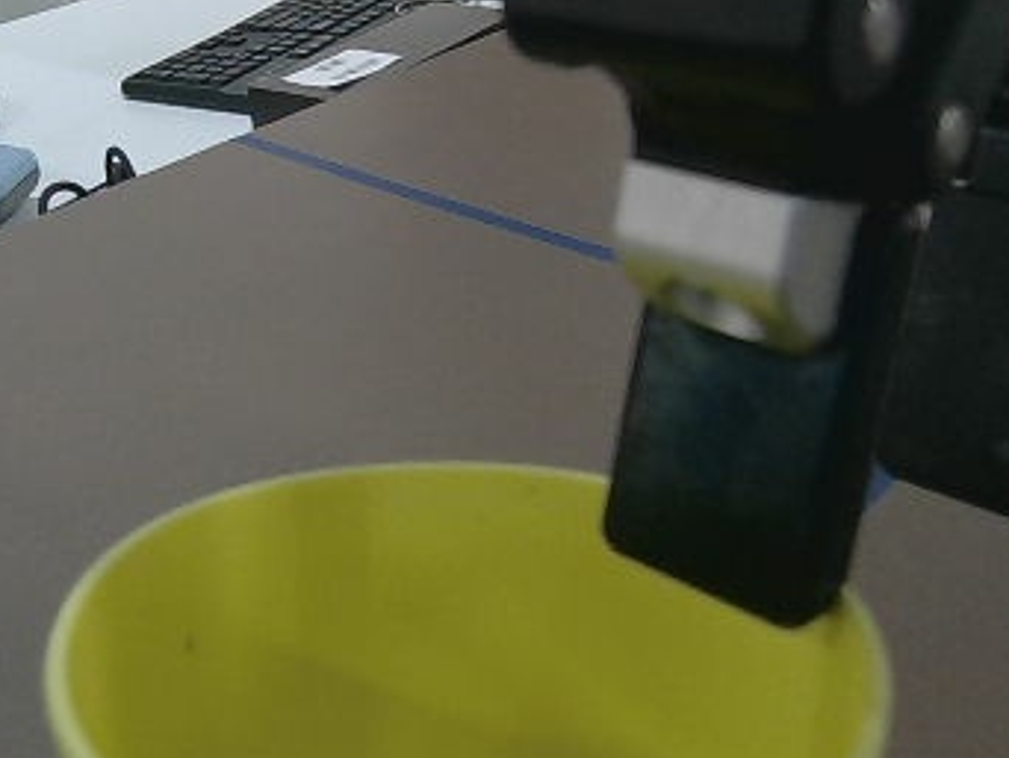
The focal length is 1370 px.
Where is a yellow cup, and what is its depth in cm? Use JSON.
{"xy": [287, 735], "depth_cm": 14.7}
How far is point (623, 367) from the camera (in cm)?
49.6
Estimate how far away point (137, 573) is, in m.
0.14
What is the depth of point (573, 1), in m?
0.11
